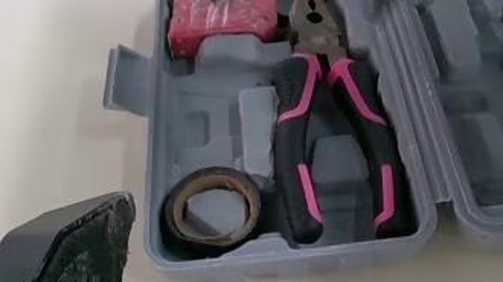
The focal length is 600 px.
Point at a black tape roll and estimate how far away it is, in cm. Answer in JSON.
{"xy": [180, 238], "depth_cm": 23.7}
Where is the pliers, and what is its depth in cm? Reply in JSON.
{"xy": [319, 48], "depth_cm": 30.3}
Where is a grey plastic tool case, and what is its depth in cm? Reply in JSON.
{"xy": [479, 116], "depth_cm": 28.2}
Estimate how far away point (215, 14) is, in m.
0.314
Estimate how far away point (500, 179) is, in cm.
26.0
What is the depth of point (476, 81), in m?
0.295
